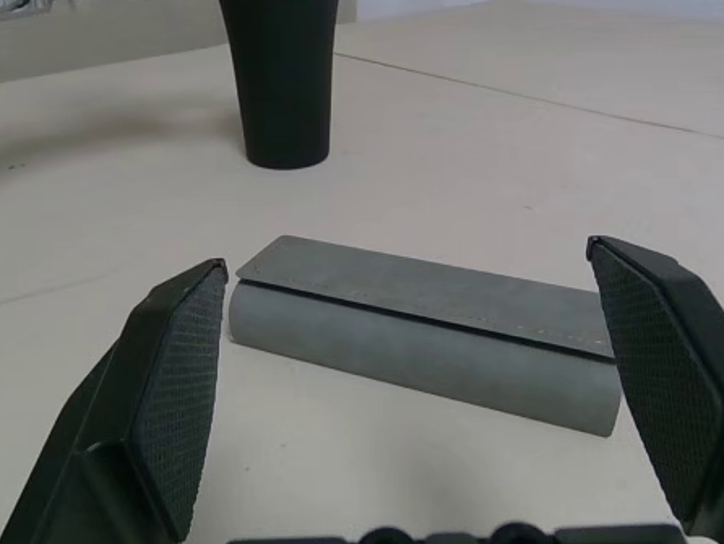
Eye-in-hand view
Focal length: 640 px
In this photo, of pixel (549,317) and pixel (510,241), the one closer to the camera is pixel (549,317).
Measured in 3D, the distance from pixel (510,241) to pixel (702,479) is 26.8 centimetres.
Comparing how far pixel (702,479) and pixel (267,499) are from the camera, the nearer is pixel (702,479).
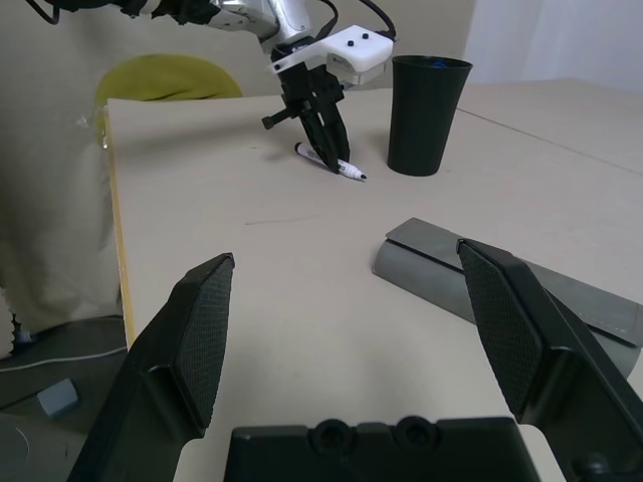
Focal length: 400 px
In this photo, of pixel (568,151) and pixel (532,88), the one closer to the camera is pixel (568,151).
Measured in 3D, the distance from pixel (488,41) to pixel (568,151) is 98.6 centimetres.
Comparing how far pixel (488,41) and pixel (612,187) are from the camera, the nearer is pixel (612,187).
